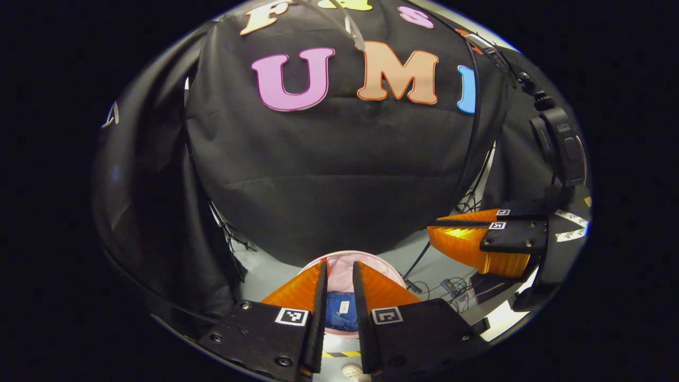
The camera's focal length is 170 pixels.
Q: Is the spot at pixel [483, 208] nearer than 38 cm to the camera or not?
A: nope
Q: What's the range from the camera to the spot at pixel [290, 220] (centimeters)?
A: 75 cm
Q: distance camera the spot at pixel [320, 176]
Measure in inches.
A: 26 in
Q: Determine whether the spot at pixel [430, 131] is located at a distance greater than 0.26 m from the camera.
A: yep
